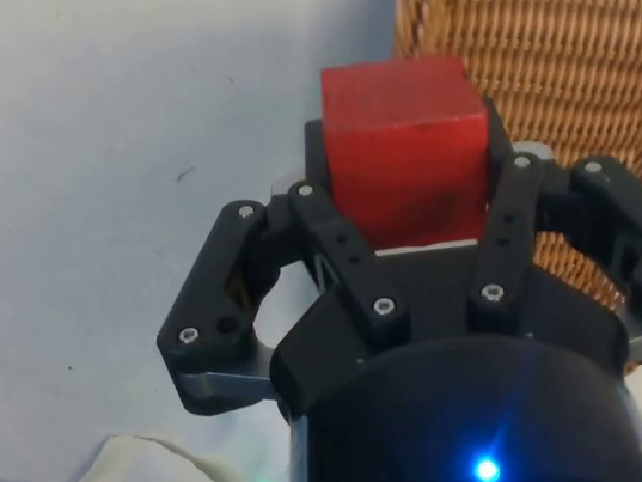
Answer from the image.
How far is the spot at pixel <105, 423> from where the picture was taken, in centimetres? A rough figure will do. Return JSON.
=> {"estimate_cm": 60}
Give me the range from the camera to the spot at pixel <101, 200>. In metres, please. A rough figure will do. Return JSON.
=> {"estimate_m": 0.45}
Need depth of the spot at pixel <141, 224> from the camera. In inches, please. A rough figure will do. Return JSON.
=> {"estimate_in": 18}
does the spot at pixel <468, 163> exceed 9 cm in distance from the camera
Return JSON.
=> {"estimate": true}
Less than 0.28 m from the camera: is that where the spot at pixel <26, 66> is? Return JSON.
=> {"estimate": false}
